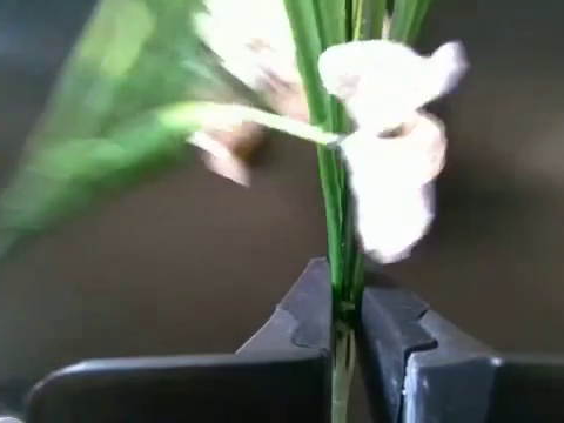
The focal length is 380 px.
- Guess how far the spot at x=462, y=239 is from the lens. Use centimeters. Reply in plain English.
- In this image, the depth of the spot at x=462, y=239 is roughly 14.4 centimeters.
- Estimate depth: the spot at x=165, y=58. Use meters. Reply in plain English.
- The distance from the camera to the spot at x=165, y=58 is 0.166 meters.
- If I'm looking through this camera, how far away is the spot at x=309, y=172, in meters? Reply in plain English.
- The depth of the spot at x=309, y=172 is 0.157 meters.
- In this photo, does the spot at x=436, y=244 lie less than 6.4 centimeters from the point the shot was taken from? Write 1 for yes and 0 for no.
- 0
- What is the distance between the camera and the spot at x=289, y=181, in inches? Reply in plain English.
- The distance between the lens and the spot at x=289, y=181 is 6.4 inches.
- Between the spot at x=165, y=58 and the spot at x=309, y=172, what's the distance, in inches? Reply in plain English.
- Measured in 3D, the distance from the spot at x=165, y=58 to the spot at x=309, y=172 is 3.1 inches.
